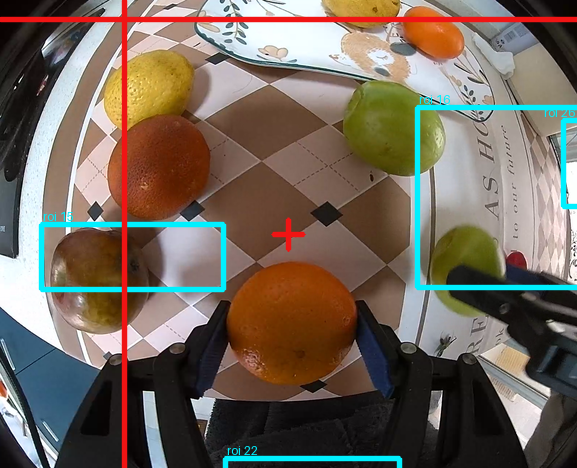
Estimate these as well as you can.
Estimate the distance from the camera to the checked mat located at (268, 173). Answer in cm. 13.1 cm
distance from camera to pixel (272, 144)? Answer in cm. 13.1 cm
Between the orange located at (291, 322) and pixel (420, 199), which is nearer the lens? the orange located at (291, 322)
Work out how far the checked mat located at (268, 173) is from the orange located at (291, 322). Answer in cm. 8.6 cm
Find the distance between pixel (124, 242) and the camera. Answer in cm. 9.8 cm
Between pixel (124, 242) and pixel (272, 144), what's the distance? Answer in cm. 10.5 cm
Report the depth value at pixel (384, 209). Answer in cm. 13.7 cm
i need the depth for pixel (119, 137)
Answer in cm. 12.0 cm
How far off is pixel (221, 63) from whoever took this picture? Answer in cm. 12.6 cm
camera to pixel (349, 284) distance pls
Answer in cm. 13.5 cm
